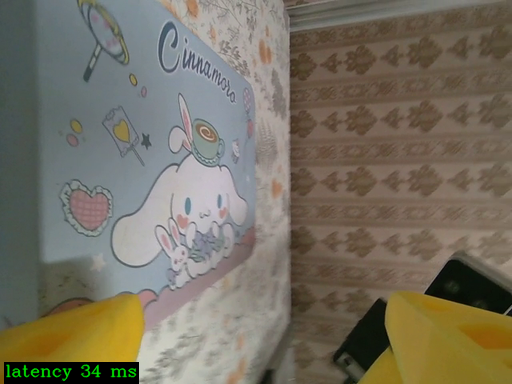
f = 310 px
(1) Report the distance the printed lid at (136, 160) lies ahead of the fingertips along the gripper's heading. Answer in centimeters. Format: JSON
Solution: {"answer_cm": 3.6}
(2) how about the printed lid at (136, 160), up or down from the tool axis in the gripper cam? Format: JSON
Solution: {"answer": "up"}
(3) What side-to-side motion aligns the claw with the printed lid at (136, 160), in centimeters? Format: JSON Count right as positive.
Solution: {"right_cm": -4.6}
